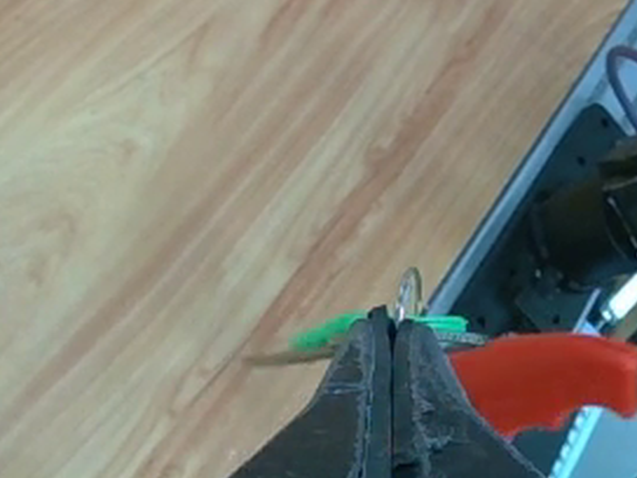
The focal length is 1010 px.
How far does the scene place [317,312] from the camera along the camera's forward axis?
517 millimetres

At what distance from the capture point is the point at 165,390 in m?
0.467

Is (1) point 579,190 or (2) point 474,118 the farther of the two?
(2) point 474,118

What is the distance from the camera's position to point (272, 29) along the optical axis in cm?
54.3

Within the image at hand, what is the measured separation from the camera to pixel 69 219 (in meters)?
0.462

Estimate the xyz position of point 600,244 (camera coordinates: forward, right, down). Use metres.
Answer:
(0.557, 0.159, 0.003)

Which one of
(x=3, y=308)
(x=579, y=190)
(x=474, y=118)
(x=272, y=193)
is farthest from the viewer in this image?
(x=474, y=118)

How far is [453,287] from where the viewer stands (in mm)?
566

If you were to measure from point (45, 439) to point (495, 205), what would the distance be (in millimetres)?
293

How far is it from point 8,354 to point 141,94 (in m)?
0.139

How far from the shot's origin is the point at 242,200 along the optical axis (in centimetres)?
50.9

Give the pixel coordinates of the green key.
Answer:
(317, 340)

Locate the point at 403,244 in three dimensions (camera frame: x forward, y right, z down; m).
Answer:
(0.556, 0.048, 0.003)

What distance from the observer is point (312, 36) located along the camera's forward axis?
0.556m

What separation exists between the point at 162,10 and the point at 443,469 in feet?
1.475

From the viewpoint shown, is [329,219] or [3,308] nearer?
[3,308]

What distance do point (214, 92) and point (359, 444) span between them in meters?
0.433

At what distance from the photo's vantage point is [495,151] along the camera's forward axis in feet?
1.995
